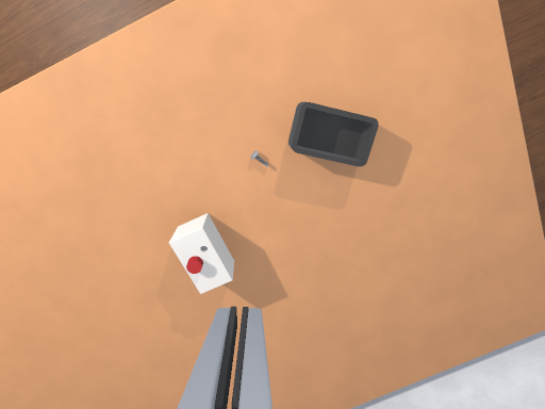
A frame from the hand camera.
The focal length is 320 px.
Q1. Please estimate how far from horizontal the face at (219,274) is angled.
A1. approximately 0°

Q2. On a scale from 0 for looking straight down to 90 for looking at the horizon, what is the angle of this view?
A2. approximately 19°

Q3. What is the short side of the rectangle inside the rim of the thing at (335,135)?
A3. approximately 4.9 cm

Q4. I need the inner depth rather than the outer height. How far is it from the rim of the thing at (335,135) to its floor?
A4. approximately 3.1 cm

